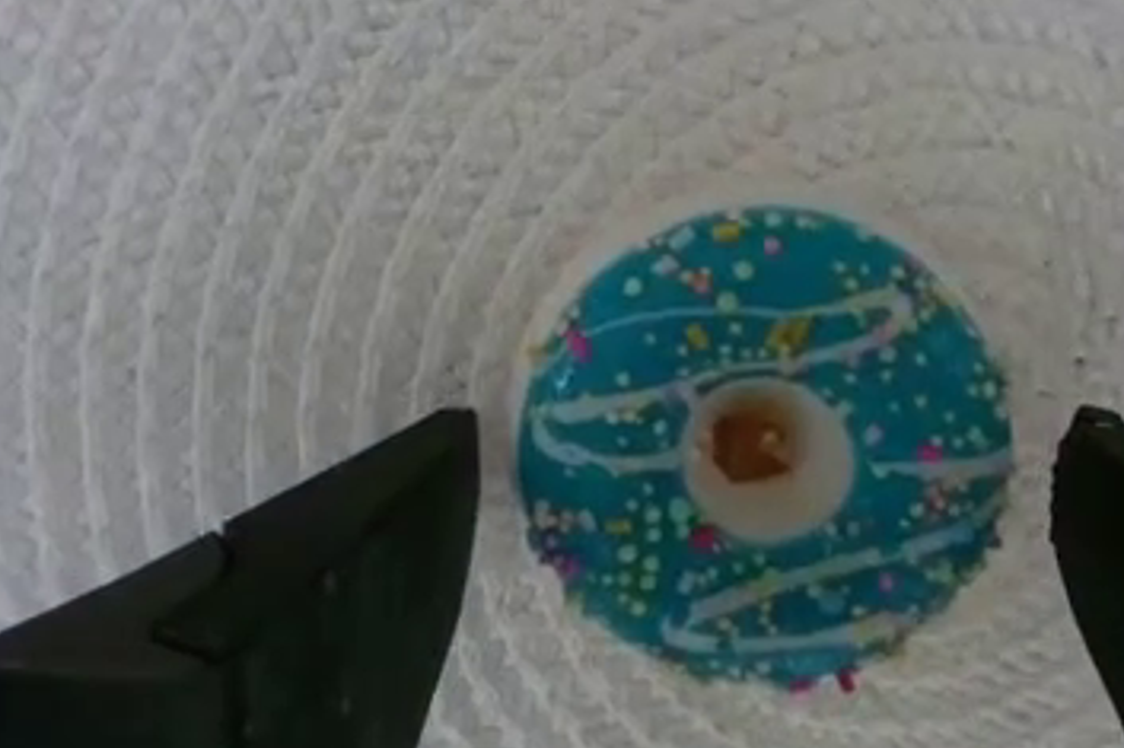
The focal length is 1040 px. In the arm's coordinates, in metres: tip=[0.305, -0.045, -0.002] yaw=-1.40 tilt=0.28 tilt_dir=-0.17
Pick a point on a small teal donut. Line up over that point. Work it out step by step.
Small teal donut: pixel (765, 482)
Where the gripper would land: (766, 465)
Offset right in the image ~ -0.003 m
Offset up in the image ~ 0.004 m
Image right, in the arm's axes = (cos(yaw), sin(yaw)) = (cos(-1.40), sin(-1.40)) = (0.170, -0.985)
Image up, in the arm's axes = (-sin(yaw), cos(yaw)) = (0.985, 0.170)
Move = offset right * image right + offset up * image up = -0.003 * (0.170, -0.985) + 0.004 * (0.985, 0.170) = (0.003, 0.004) m
Target = tip + move = (0.305, -0.045) + (0.003, 0.004) = (0.308, -0.041) m
Distance to move = sqrt(0.003**2 + 0.004**2) = 0.005 m
Lined up before moving (within 0.02 m)? 0.005 < 0.02, so yes
